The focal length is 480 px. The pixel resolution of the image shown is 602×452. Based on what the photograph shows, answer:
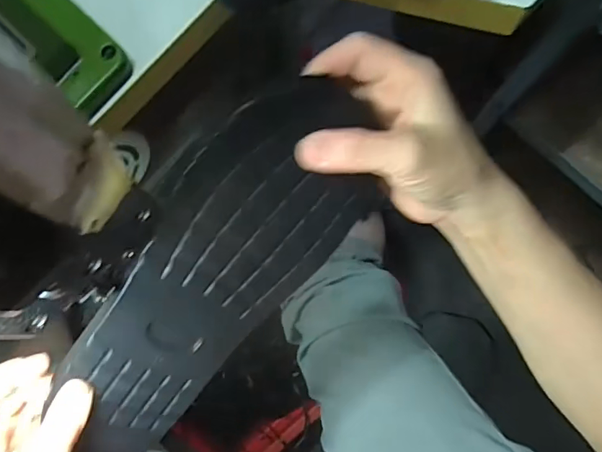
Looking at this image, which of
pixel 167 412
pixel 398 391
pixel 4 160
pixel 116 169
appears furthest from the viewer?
pixel 398 391

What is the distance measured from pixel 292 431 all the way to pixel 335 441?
0.368m

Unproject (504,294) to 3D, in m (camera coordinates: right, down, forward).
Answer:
(0.132, 0.048, 0.335)

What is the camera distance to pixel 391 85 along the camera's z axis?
0.289 meters

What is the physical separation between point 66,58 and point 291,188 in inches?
10.20

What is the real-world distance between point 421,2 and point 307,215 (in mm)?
272

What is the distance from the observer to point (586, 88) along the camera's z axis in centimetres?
76.5

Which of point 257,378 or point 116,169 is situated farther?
point 257,378

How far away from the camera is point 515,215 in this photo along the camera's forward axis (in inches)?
11.95

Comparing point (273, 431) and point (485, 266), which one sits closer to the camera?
point (485, 266)

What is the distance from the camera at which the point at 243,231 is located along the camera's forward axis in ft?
0.875

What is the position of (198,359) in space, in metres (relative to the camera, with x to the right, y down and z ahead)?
(-0.063, 0.081, 0.279)

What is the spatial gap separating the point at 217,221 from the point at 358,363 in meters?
0.350

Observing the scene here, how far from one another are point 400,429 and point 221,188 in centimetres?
36.2

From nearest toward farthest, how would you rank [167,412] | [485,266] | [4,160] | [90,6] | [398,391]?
[4,160]
[167,412]
[485,266]
[90,6]
[398,391]

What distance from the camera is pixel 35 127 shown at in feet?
0.341

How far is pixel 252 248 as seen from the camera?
0.894 ft

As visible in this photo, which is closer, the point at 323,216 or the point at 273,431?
the point at 323,216

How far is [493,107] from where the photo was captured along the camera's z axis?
767mm

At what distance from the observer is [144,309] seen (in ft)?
0.829

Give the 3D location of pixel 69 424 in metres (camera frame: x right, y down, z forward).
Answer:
(-0.129, 0.110, 0.245)

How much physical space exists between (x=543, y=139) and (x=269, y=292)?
2.079ft

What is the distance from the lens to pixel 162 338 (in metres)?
0.265
